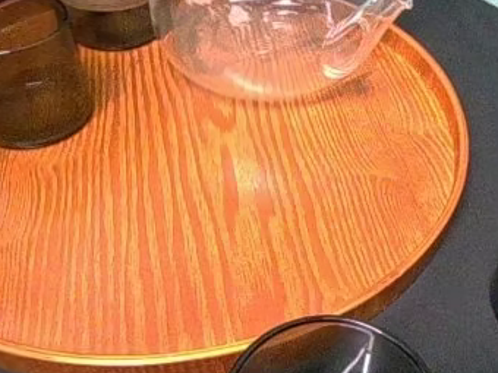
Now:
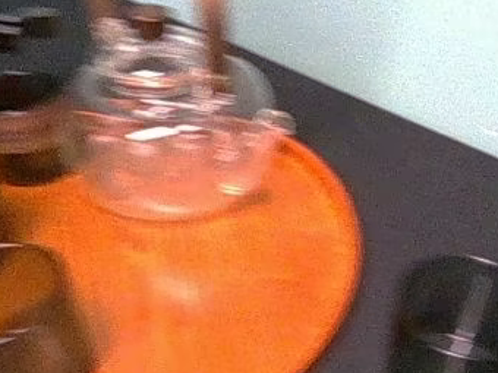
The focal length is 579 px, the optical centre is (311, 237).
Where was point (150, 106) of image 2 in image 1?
out of view
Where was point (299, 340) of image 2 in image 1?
[397, 243]
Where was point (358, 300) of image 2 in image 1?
[462, 209]
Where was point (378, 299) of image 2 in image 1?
[485, 210]
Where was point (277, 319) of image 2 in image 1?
[374, 219]
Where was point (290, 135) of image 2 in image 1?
[391, 24]
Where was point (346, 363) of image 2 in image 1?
[447, 274]
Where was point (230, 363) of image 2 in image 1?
[321, 259]
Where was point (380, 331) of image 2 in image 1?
[485, 245]
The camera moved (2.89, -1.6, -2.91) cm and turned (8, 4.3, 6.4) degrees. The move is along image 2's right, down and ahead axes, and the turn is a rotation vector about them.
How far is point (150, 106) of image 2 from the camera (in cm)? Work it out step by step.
Same point in image 1: out of view, so can't triangulate
Depth by eye ≈ 34.2 cm
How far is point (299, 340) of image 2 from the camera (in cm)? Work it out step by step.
Same point in image 1: (397, 243)
Lens distortion: small
With the camera's turn undone = (397, 243) rotated by (-8, -4.3, -6.4) degrees = (358, 317)
Disparity in x = 358 − 299 = 59 px
Pixels from centre = 358 − 311 = 47 px
Depth = (focal length × move right − pixels from centre × move ahead) ÷ disparity = (579 × 2.89 − 47 × (-2.91)) ÷ 59 = (1673.31 − (-136.77)) ÷ 59 = 1810.08 ÷ 59 = 30.7 cm
